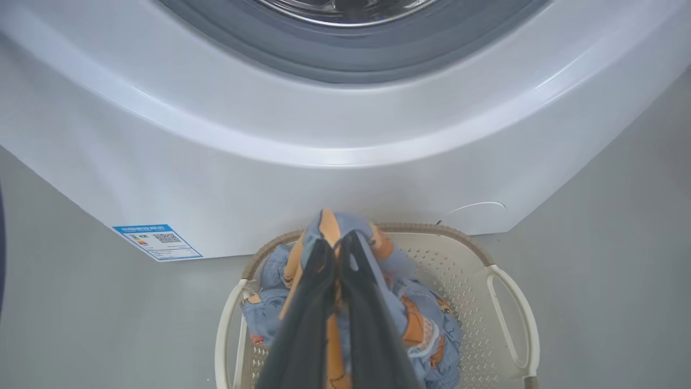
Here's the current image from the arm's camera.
From the surface at column 216, row 154, how far is the surface at column 208, row 40?
93 mm.
Taking the surface at column 208, row 40 as the reference, how far behind it is the surface at column 622, row 324 in depth?
207 mm.
camera distance: the surface at column 392, row 209 less than the surface at column 67, row 80? Answer yes or no.
No.
What's the range from the camera to the surface at column 138, row 104?
195 mm.
Which is the more faraway one, the surface at column 73, row 303 or the surface at column 216, row 154?
The surface at column 73, row 303.
Based on this photo, what's the distance between the surface at column 392, row 209 and the surface at column 138, row 104?
280 mm.
